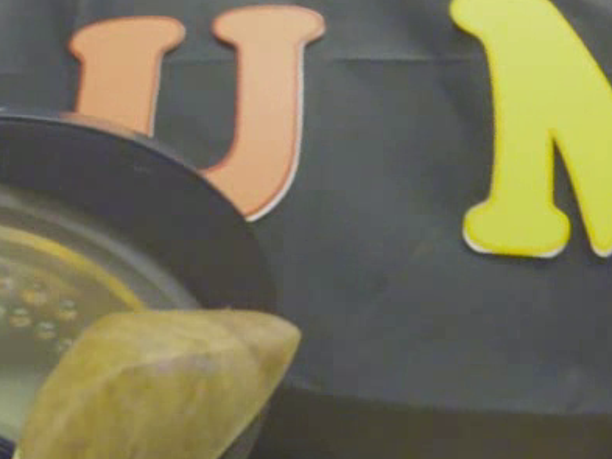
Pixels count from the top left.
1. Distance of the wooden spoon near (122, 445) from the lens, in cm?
roughly 6.6 cm
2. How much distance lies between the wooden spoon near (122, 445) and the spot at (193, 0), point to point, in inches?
roughly 26.0 in
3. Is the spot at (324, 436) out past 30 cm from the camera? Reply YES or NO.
YES
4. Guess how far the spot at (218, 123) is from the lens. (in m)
roughly 0.588 m
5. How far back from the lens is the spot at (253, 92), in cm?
roughly 58.5 cm
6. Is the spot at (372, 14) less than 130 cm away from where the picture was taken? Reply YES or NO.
YES
